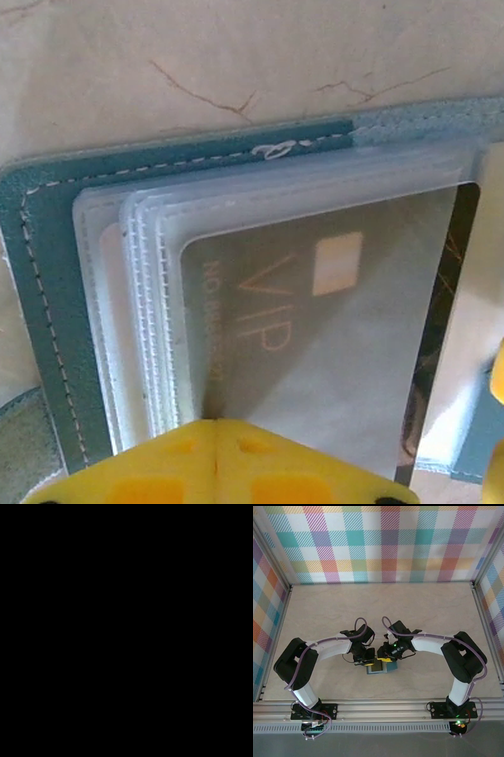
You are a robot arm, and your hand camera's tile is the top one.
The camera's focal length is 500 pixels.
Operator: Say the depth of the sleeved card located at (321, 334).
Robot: That's 9.1 cm.
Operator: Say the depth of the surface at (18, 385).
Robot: That's 8.4 cm.
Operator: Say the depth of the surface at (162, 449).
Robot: That's 7.6 cm.
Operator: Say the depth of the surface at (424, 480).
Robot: That's 16.1 cm.
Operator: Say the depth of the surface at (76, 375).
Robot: That's 8.2 cm.
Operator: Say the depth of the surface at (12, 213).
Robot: That's 6.9 cm.
